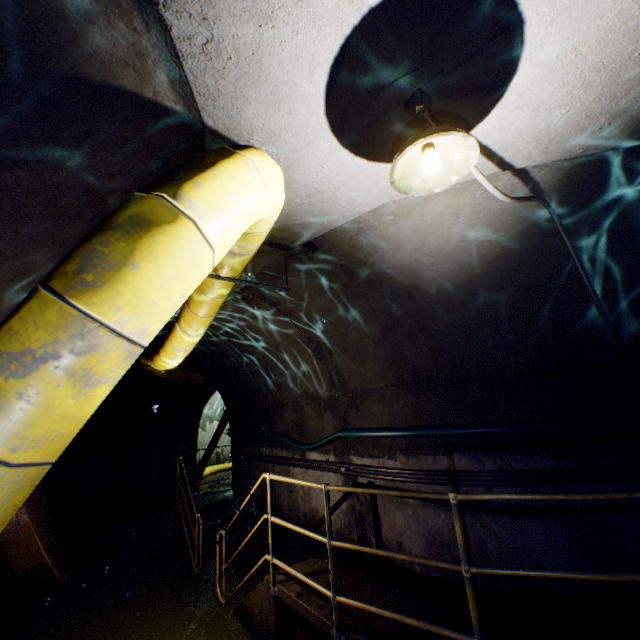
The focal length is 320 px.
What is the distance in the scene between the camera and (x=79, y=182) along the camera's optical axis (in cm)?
213

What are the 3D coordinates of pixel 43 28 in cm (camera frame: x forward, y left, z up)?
(142, 123, 129)

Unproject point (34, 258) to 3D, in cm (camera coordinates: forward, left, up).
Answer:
(237, 211, 45)

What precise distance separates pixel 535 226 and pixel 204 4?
323 cm

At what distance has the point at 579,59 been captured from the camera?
1.81 meters

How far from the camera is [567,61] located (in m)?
1.81

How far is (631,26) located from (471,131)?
0.83 metres

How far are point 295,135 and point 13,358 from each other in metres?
1.94

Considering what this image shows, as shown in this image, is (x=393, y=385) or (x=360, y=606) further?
(x=393, y=385)

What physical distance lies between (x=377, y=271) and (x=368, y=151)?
1.67 metres

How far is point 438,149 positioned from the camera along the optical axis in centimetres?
188

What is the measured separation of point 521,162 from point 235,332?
5222 mm

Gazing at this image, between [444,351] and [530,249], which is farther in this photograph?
[444,351]

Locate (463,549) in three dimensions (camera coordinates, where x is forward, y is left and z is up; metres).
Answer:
(2.49, -1.12, -1.79)

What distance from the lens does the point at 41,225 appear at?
2.20 m

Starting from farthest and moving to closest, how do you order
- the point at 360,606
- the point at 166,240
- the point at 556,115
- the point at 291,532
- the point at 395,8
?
1. the point at 291,532
2. the point at 360,606
3. the point at 556,115
4. the point at 395,8
5. the point at 166,240

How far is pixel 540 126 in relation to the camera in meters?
2.24

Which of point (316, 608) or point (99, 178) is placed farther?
point (316, 608)

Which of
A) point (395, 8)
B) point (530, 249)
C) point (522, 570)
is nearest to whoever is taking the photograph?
point (395, 8)

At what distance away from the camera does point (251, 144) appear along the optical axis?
2.18m

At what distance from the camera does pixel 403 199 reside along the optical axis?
9.95 feet

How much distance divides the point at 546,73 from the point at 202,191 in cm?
210

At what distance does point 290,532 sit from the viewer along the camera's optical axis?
626 centimetres
